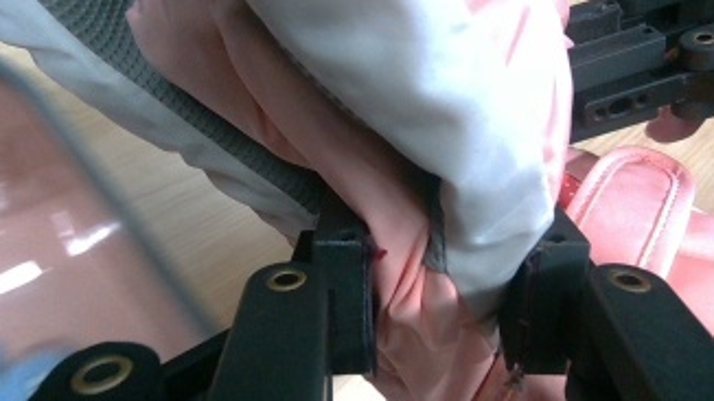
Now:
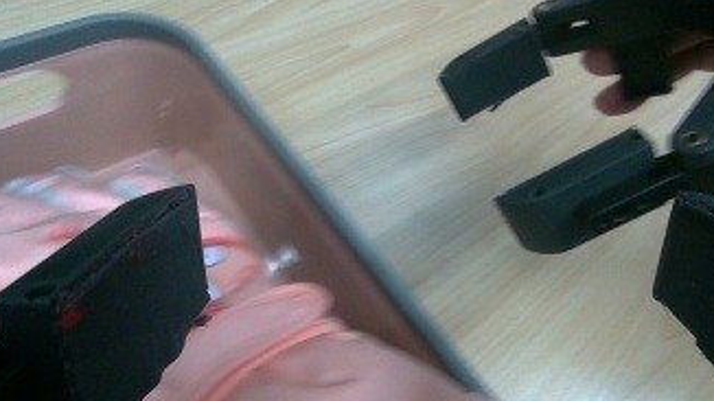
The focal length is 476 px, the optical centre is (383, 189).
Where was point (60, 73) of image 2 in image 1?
out of view
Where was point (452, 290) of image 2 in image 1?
hidden
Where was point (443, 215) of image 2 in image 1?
hidden
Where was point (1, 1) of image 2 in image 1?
out of view
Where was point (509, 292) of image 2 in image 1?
hidden
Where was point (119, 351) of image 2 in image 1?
on the gripper
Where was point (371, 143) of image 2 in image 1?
hidden
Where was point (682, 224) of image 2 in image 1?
on the gripper
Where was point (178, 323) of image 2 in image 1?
on the gripper
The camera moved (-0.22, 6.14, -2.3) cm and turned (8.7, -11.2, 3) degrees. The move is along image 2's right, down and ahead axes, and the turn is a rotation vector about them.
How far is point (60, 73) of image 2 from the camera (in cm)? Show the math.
Same point in image 1: out of view, so can't triangulate
Depth: about 20.9 cm
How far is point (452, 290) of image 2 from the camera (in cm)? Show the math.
Same point in image 1: hidden, so can't triangulate
Depth: about 26.3 cm
